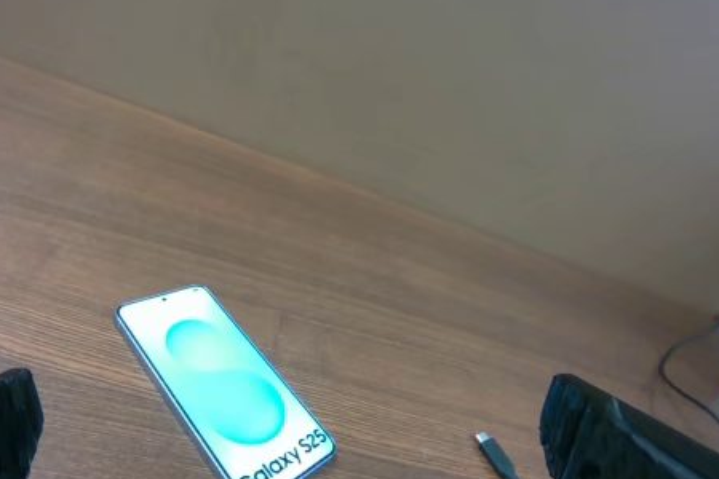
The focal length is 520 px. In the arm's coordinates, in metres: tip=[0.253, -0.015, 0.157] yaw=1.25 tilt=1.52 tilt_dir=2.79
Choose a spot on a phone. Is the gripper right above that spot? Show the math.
Phone: at (262, 439)
Spot straight below the gripper: below the image
Offset right in the image ≈ 0.048 m
Offset up in the image ≈ 0.120 m
Image right, in the arm's axes = (cos(yaw), sin(yaw)) = (cos(1.25), sin(1.25)) = (0.315, 0.949)
Image up, in the arm's axes = (-sin(yaw), cos(yaw)) = (-0.949, 0.315)
Move = offset right · image right + offset up · image up = 0.048 · (0.315, 0.949) + 0.120 · (-0.949, 0.315) = (-0.099, 0.083) m
New position = tip + move = (0.253, -0.015) + (-0.099, 0.083) = (0.154, 0.068) m
Length of the move = √((-0.099)² + 0.083²) = 0.129 m
Lined up (within 0.02 m)? 0.129 ≥ 0.02, so no
